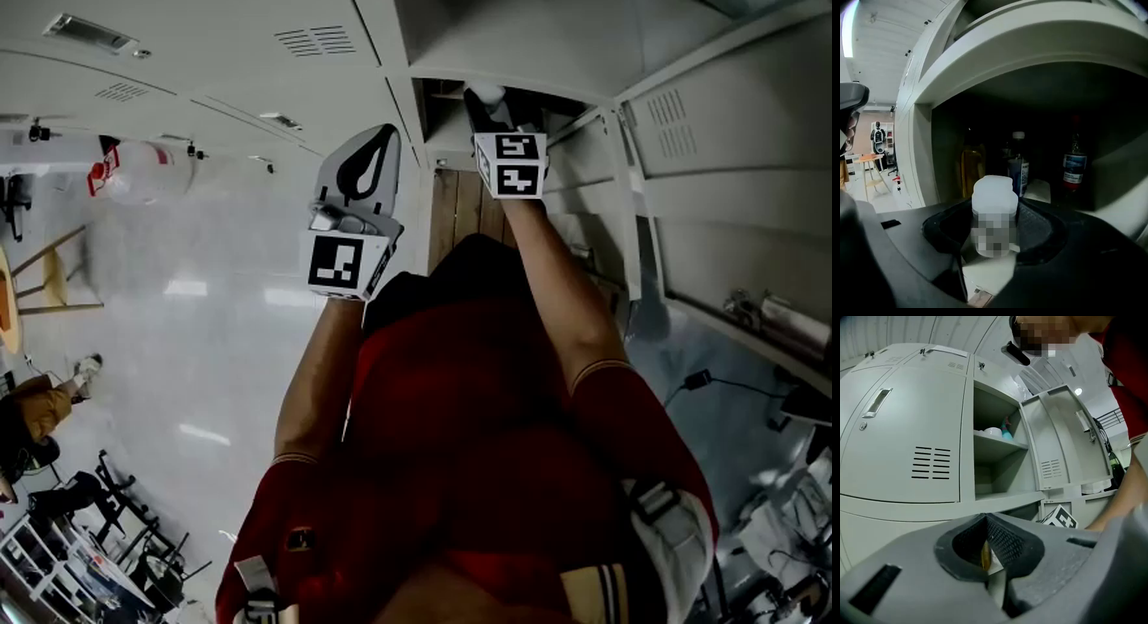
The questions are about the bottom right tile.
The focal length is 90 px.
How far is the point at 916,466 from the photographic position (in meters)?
0.124

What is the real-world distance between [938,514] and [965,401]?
286 mm

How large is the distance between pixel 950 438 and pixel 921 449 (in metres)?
0.061

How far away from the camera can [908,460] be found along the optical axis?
0.383 feet

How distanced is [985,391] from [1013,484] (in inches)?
18.22

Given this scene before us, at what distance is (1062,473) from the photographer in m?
0.285

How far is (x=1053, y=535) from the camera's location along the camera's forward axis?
0.051 m

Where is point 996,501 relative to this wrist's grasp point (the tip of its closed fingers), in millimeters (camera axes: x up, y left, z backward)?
(-18, -12, -86)

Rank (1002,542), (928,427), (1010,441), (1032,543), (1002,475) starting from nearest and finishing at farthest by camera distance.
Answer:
(1032,543), (1002,542), (928,427), (1010,441), (1002,475)

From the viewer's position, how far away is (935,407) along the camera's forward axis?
160mm

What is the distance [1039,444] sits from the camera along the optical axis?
0.342 m

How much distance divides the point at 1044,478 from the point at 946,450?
0.331 m

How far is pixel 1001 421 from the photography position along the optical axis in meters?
0.517

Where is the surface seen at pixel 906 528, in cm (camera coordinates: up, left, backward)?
(-9.6, 13.9, -9.1)

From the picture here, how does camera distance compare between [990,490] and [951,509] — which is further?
[990,490]

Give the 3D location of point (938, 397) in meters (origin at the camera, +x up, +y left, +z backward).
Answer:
(0.187, 0.137, -0.168)

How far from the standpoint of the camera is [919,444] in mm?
132

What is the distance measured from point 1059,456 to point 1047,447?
0.056 metres

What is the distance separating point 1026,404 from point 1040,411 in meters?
0.090

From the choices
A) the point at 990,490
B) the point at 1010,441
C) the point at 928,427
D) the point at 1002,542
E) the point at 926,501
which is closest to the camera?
the point at 1002,542

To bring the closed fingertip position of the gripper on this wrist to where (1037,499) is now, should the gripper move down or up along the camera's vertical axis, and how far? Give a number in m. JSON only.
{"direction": "down", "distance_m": 0.042}

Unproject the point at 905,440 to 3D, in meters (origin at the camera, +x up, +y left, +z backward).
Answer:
(0.055, 0.161, -0.117)

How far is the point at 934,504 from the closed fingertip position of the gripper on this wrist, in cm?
9.6

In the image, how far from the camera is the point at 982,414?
17.53 inches

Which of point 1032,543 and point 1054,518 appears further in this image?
point 1054,518

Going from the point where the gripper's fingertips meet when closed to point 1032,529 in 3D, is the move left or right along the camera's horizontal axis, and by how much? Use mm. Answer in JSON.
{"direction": "right", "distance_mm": 37}

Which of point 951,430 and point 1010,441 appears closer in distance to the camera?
point 951,430
